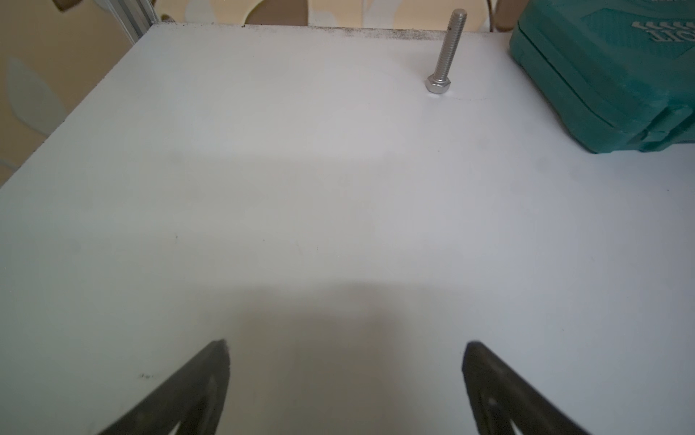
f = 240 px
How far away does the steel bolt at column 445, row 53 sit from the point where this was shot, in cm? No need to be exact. 23
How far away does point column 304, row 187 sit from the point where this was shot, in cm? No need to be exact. 19
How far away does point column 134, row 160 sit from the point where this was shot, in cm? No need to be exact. 20
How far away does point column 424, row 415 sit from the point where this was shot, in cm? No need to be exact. 12
